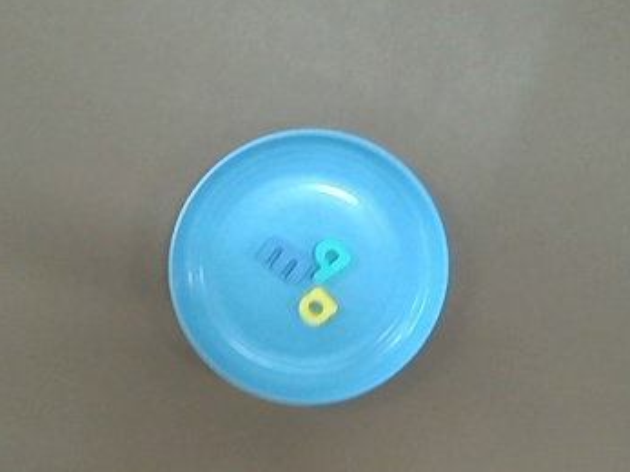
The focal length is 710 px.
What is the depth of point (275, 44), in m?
0.49
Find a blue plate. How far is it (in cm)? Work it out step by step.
Location: (313, 260)
Edge pixels: (209, 365), (406, 169)
Apparent span = √((406 - 209)² + (365 - 169)²) = 278 px
Actual span ≈ 19.7 cm
Distance = focal length × actual span / apparent span = 710 × 19.7 / 278 = 50.3 cm
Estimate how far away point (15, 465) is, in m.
0.56
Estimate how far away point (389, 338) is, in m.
0.52
